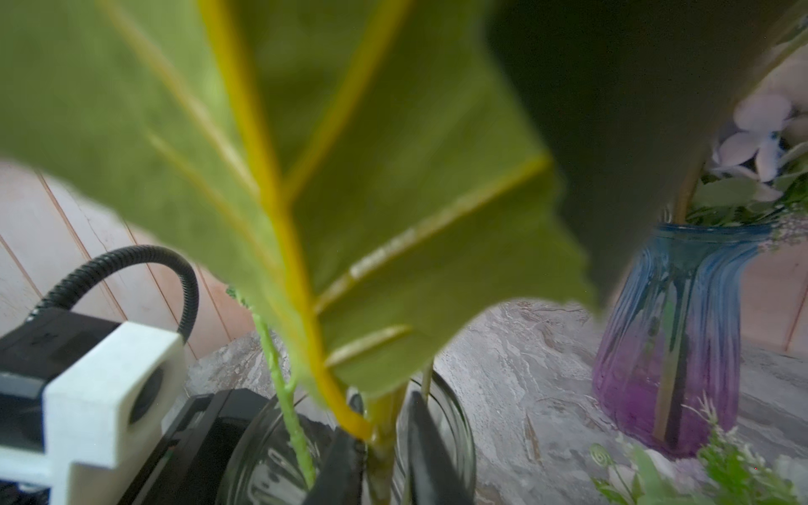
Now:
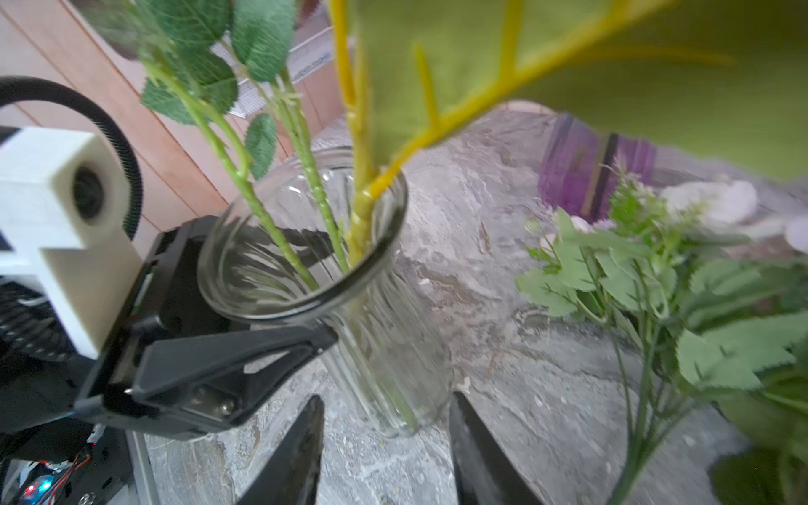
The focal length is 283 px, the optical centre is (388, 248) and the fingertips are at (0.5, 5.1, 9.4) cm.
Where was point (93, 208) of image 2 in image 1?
[143, 408]
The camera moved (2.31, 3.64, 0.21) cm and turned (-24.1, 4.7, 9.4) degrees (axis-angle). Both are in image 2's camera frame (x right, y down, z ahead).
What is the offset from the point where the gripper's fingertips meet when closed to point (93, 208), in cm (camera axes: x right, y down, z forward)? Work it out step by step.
Match in image 1: (143, 408)
Lens distortion: small, but non-square pixels can throw off triangulation
Estimated depth ≈ 10.2 cm
Right of the camera = (x − centre x) × depth / focal length = (93 − 388) × 10.2 / 283 = -10.6 cm
Down from the camera = (y − centre y) × depth / focal length = (208 − 248) × 10.2 / 283 = -1.4 cm
From the fingertips = (right, down, depth) − fingertips = (-10.6, -1.4, 10.2) − (0.5, 5.1, 9.4) = (-11.1, -6.5, 0.8) cm
Between the fingers? no
